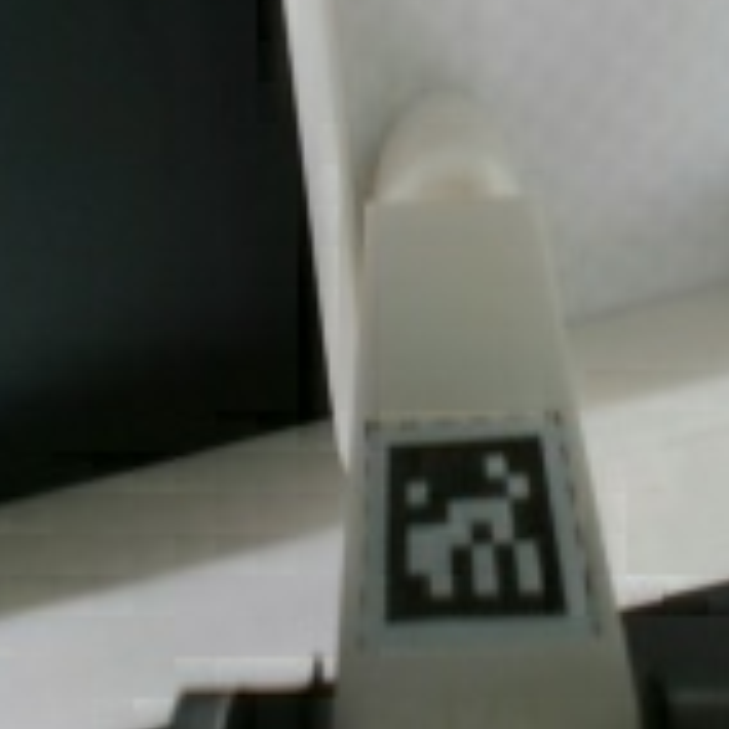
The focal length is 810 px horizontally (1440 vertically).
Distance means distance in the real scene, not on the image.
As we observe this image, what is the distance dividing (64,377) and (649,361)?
0.436 feet

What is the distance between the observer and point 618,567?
0.555 ft

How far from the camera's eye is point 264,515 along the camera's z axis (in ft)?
0.569

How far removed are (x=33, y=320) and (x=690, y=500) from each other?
0.147 meters

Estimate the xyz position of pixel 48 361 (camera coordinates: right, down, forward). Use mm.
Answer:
(-72, 0, 194)

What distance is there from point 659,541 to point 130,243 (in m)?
0.122

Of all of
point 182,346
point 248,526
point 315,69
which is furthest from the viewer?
point 182,346

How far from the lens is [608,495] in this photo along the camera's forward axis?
16.7cm

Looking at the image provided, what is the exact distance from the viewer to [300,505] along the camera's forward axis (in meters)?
0.173

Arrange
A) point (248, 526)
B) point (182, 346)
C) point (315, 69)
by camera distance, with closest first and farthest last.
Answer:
point (315, 69) < point (248, 526) < point (182, 346)

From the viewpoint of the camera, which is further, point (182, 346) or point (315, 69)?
point (182, 346)

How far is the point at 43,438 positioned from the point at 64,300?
0.068ft

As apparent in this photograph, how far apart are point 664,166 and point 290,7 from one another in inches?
3.51

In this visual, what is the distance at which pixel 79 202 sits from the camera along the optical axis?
0.608 feet

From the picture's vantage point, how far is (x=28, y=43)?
0.178 meters

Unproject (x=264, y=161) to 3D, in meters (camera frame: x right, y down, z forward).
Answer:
(-0.022, -0.026, 0.183)

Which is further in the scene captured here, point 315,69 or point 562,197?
point 562,197

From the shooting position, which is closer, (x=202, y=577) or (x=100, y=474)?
(x=202, y=577)

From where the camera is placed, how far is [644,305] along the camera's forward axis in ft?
0.617

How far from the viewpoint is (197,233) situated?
7.34 inches

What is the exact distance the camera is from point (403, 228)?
108 mm

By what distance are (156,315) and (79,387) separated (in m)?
0.021

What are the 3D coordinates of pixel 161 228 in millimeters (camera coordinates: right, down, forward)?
(-45, -17, 186)
